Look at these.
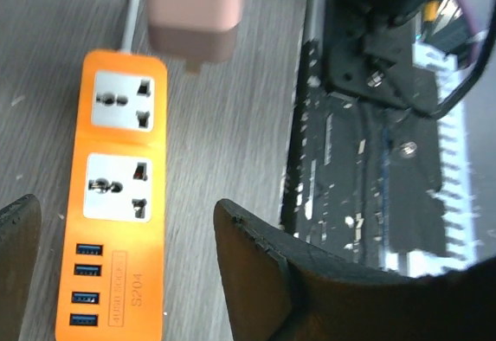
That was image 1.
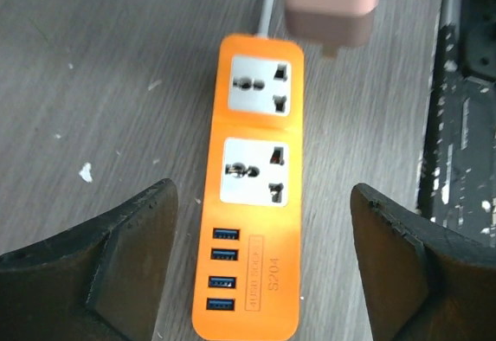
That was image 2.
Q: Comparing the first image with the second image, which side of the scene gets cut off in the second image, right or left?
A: right
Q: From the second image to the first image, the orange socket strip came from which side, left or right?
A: right
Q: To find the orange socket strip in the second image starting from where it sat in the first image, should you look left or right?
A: right
